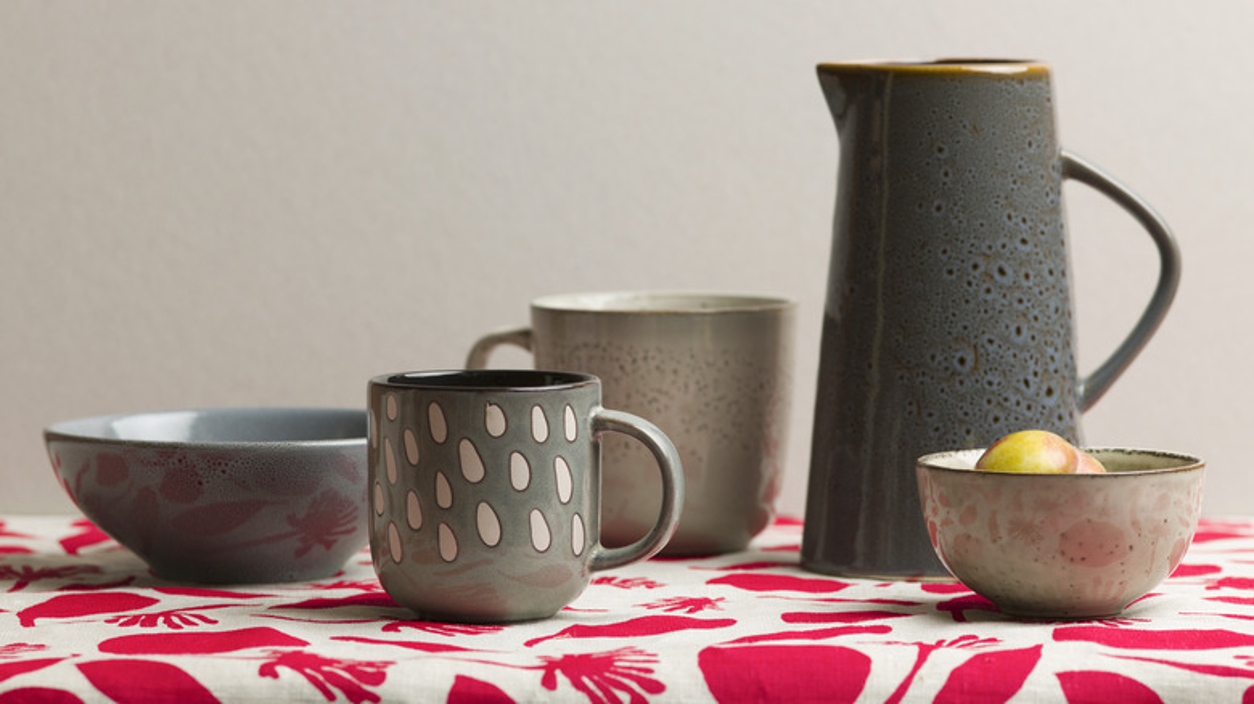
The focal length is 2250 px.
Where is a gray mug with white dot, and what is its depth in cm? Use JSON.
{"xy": [497, 492], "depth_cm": 82.1}
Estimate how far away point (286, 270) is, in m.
1.186
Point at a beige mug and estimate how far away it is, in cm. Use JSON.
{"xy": [682, 394], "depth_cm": 98.5}
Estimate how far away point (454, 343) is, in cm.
118.6
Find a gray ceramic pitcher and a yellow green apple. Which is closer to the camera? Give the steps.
Gray ceramic pitcher: pixel (946, 296), depth ≈ 92.4 cm
Yellow green apple: pixel (1037, 455), depth ≈ 83.7 cm
Comparison: 83.7 < 92.4
Closer: yellow green apple
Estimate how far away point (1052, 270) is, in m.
0.932
